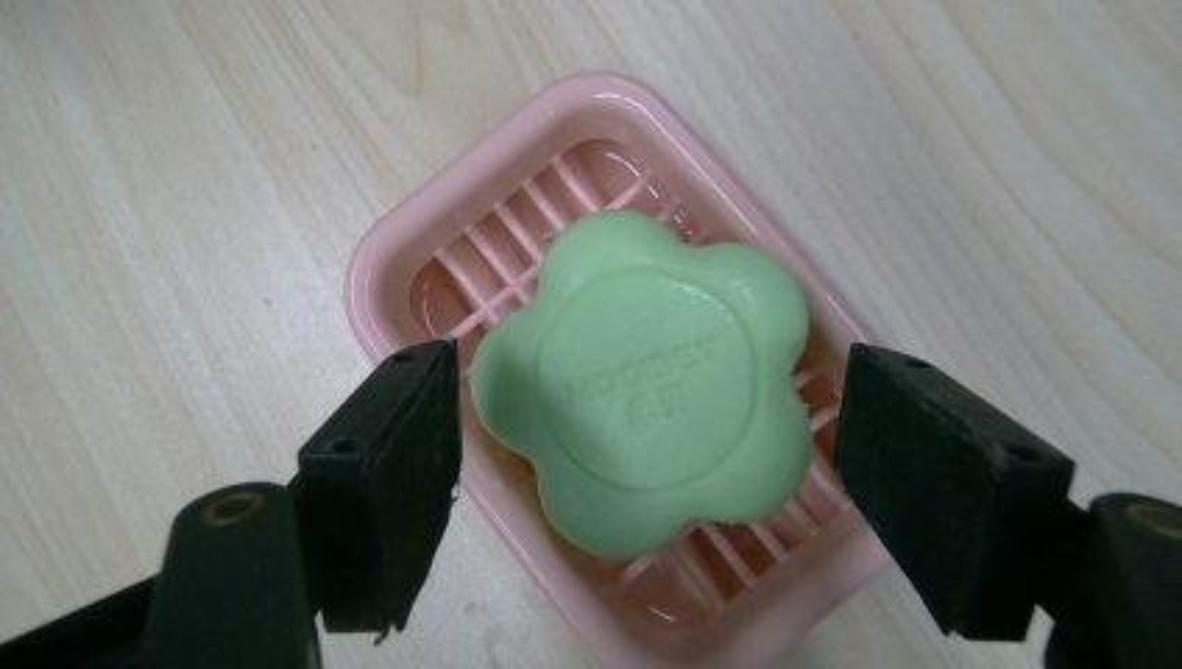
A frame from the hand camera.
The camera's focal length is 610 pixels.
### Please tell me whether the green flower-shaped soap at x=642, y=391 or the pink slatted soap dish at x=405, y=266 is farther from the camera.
pink slatted soap dish

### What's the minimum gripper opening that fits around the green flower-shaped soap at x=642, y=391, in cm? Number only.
5.8

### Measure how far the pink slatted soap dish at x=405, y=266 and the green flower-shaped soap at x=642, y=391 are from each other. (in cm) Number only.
6.3

